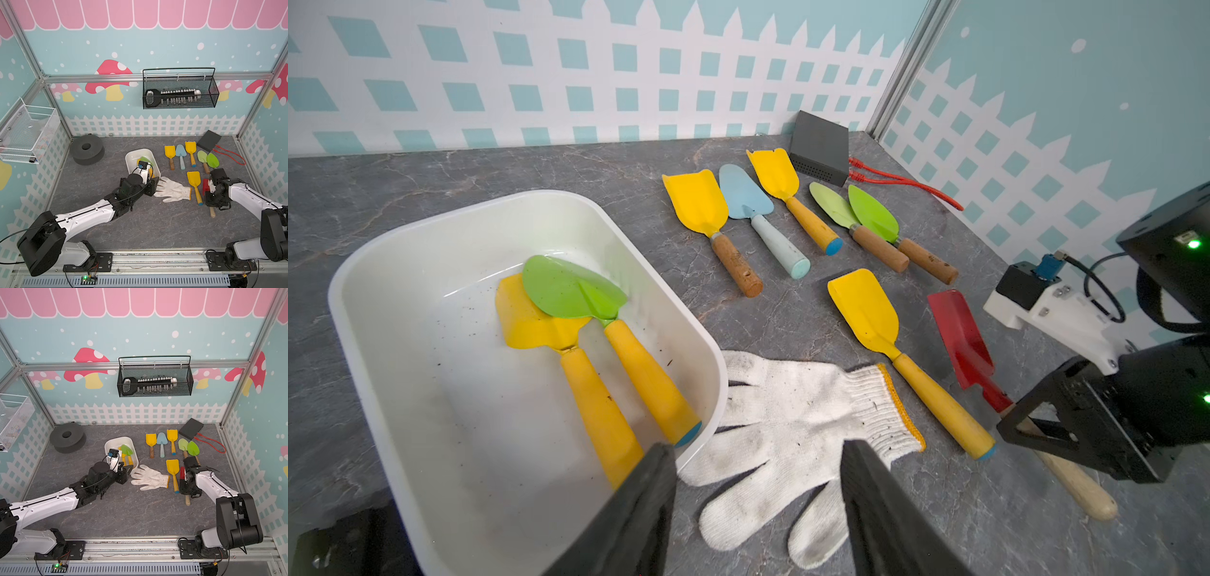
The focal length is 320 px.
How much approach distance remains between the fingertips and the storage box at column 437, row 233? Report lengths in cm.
16.5
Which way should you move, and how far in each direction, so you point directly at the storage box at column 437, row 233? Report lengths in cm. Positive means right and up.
-23.6, 0.8
